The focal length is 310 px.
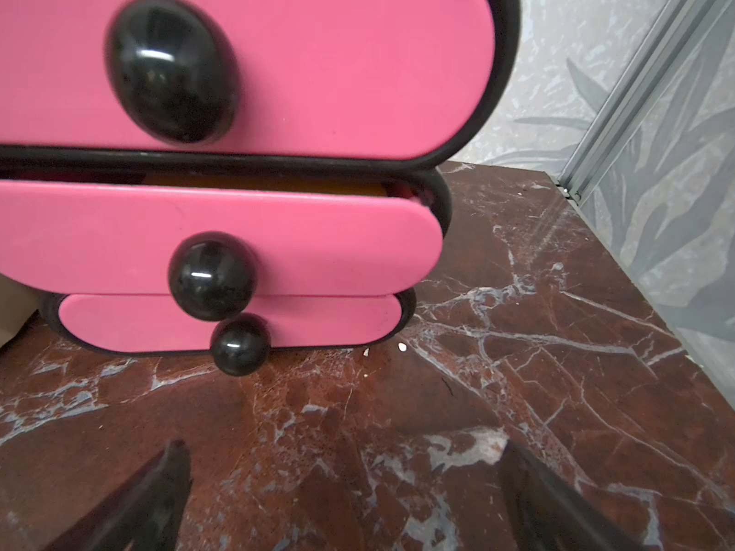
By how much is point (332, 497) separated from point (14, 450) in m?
0.157

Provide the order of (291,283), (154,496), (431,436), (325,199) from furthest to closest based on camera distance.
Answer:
(431,436) > (291,283) > (325,199) > (154,496)

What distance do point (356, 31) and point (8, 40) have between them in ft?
0.291

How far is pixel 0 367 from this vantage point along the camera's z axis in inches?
6.20

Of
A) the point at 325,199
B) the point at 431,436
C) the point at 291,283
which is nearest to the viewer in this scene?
the point at 325,199

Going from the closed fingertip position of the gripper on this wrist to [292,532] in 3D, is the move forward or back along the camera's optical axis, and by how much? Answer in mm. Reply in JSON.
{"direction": "forward", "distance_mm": 44}

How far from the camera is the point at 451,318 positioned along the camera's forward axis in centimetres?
23.9

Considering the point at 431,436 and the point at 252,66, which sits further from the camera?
the point at 431,436

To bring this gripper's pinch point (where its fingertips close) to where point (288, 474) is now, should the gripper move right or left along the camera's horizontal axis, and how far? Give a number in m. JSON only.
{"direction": "left", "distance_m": 0.033}

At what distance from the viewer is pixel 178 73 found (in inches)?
2.61

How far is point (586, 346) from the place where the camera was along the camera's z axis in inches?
9.55

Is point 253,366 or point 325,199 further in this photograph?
point 253,366

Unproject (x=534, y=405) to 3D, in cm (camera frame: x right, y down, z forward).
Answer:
(10.3, 7.6, 20.3)

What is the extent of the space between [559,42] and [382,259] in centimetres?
39.8

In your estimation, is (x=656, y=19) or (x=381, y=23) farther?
(x=656, y=19)

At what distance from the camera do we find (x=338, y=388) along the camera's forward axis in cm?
18.7

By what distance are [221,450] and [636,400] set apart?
26.0 centimetres

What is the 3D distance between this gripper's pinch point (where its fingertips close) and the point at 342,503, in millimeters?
76

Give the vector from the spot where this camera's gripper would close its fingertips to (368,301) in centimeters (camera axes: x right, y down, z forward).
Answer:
(0.7, -3.9, 6.7)

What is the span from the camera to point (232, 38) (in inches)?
3.02

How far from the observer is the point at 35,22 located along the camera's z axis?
70 millimetres

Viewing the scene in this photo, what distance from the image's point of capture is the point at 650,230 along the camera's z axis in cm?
37.5

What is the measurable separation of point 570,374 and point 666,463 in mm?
59

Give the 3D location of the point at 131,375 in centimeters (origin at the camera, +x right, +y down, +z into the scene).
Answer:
(-13.8, 5.5, 16.9)

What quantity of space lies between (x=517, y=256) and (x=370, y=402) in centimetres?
20.1

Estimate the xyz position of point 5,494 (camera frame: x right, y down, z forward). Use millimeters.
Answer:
(-164, 93, 125)

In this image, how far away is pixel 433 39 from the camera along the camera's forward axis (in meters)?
0.088
